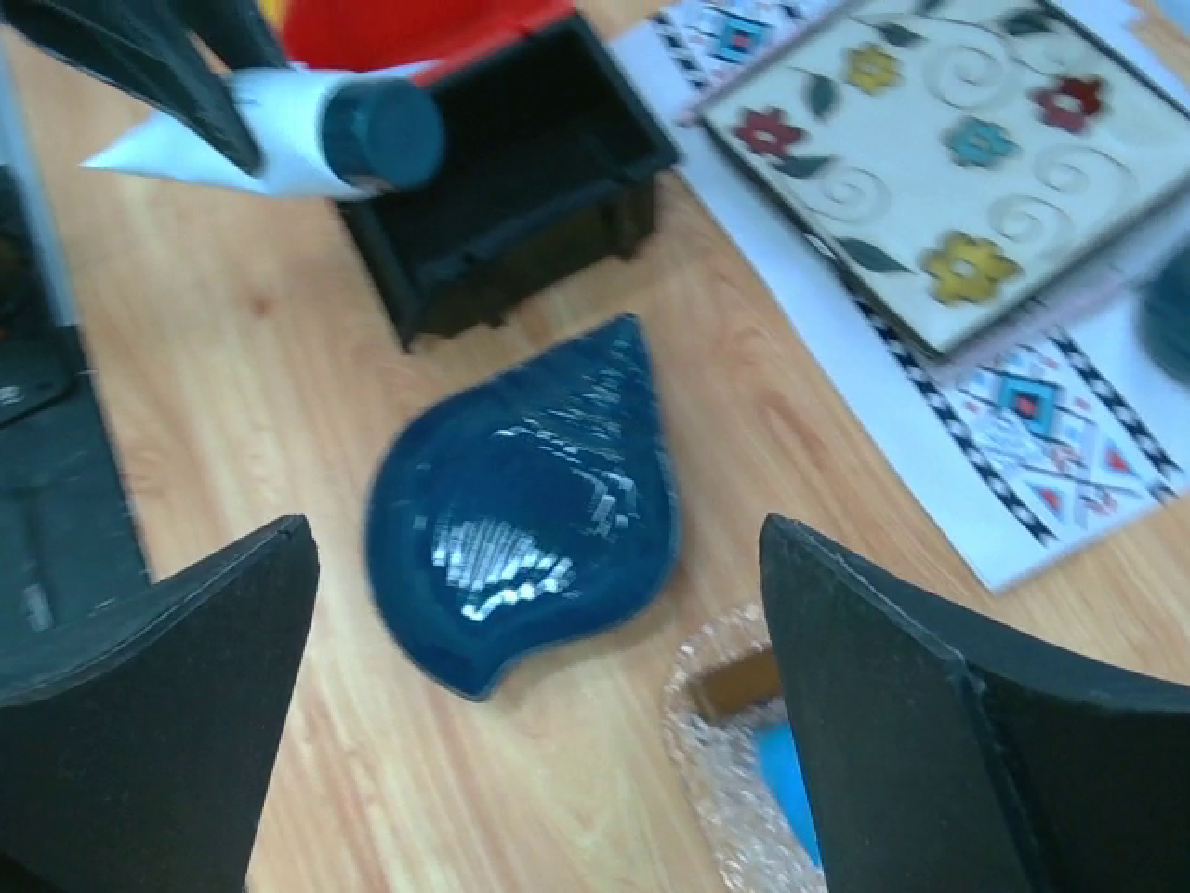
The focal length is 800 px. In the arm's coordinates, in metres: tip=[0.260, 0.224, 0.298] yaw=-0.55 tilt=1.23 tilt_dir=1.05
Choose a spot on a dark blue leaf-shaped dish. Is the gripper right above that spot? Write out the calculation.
Dark blue leaf-shaped dish: pixel (521, 516)
Where the gripper would land: (581, 666)
Error right in the picture ≈ -0.029 m
Error up in the picture ≈ 0.075 m
Picture right, in the arm's axes = (cos(yaw), sin(yaw)) = (cos(-0.55), sin(-0.55)) = (0.853, -0.523)
Picture up, in the arm's axes = (-sin(yaw), cos(yaw)) = (0.523, 0.853)
Move = error right * picture right + error up * picture up = -0.029 * (0.853, -0.523) + 0.075 * (0.523, 0.853) = (0.014, 0.079) m
Goal = tip + move = (0.260, 0.224) + (0.014, 0.079) = (0.274, 0.303) m
Length of the move = sqrt(0.014^2 + 0.079^2) = 0.080 m
Lined up (within 0.02 m)? 0.080 >= 0.02, so no
